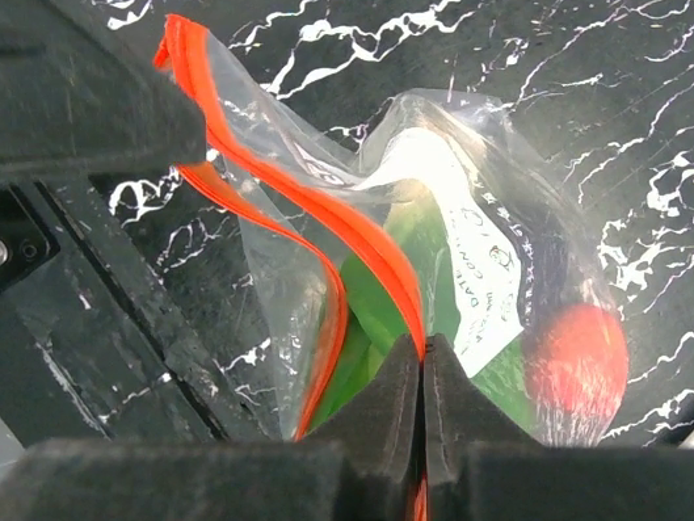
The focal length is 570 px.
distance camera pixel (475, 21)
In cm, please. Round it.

37 cm.

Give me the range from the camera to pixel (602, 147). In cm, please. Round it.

36 cm.

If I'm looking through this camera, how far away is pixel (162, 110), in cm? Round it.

12 cm.

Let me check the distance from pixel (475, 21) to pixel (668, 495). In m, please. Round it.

0.38 m.

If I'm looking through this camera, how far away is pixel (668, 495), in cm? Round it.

3 cm.

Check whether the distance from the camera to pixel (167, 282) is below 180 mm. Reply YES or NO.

NO.

